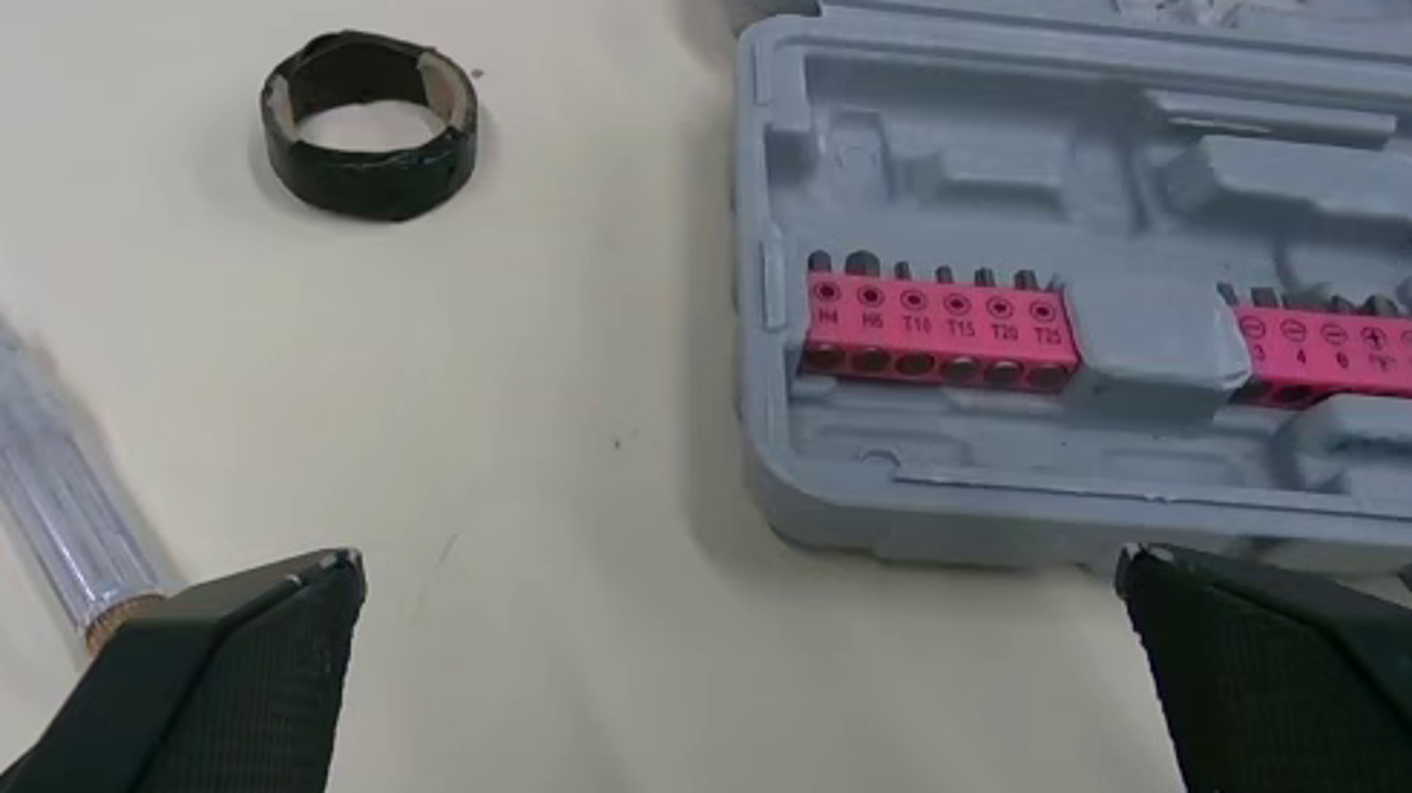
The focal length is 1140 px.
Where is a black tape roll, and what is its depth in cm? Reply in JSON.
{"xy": [337, 70], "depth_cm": 23.4}
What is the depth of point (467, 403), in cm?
19.8
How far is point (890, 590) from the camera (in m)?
0.184
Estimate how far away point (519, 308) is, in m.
0.211
